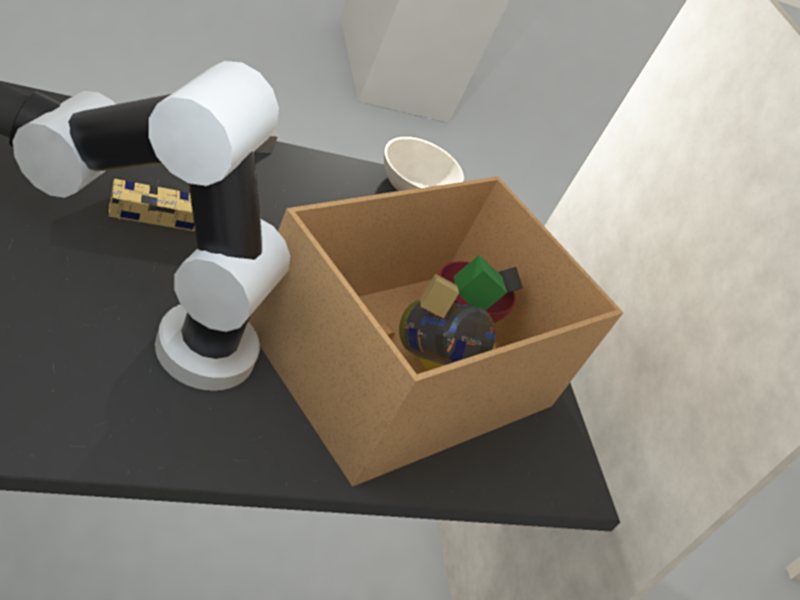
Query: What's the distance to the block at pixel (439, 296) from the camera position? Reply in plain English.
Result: About 4.1 feet.
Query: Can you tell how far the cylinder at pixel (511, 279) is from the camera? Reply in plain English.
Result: The depth is 4.5 feet.
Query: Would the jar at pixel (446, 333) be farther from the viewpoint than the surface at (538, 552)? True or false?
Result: False.
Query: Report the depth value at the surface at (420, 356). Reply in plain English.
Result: That's 4.3 feet.
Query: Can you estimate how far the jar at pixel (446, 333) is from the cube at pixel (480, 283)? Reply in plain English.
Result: roughly 0.3 feet
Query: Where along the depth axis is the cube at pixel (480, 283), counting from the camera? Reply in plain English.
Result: I'd say 4.2 feet.
